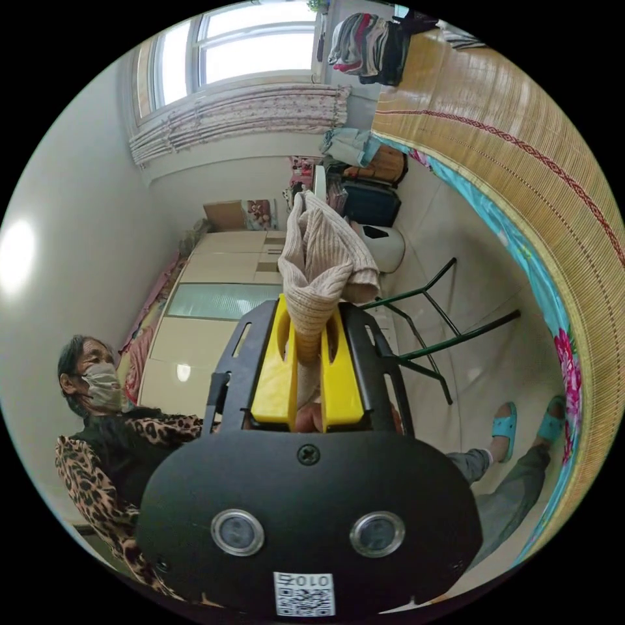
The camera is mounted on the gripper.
Relative to the camera, the folding chair located at <443, 333> sits at a depth of 3.6 feet.
Measured point to point, the folding chair located at <443, 333> and the spot at pixel <422, 226> are 3.0 feet apart.
From the camera's viewpoint, the closer of the spot at pixel <411, 347> and the spot at pixel <441, 337> is the spot at pixel <441, 337>.
Between the spot at pixel <422, 226> and the spot at pixel <269, 267>, the one closer to the camera is the spot at pixel <422, 226>.
Looking through the camera, the spot at pixel <361, 193> is about 4.9 feet away.
The estimated depth of the spot at pixel <385, 281> from the camera is 6.8 feet.
By my estimate, the spot at pixel <405, 271> is 5.3 feet from the camera.
